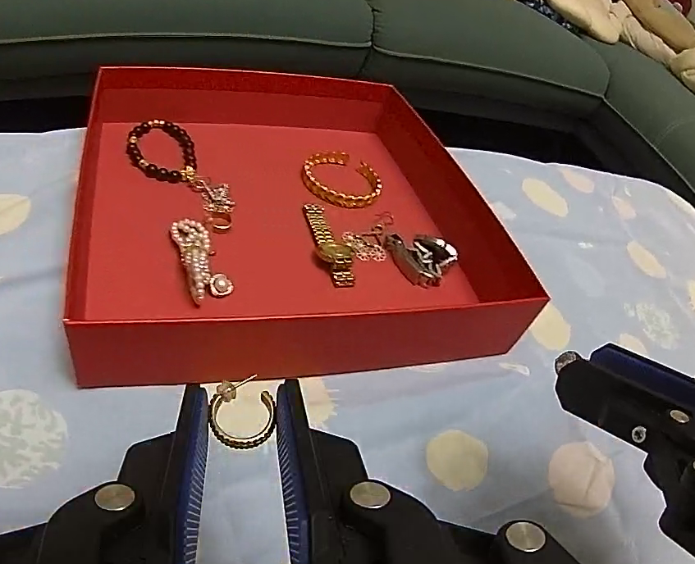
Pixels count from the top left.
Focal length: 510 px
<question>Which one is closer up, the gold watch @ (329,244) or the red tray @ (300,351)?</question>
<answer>the red tray</answer>
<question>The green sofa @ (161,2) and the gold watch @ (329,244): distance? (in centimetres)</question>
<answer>approximately 65.4 cm</answer>
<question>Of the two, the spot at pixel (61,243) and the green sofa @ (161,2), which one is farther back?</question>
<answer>the green sofa @ (161,2)</answer>
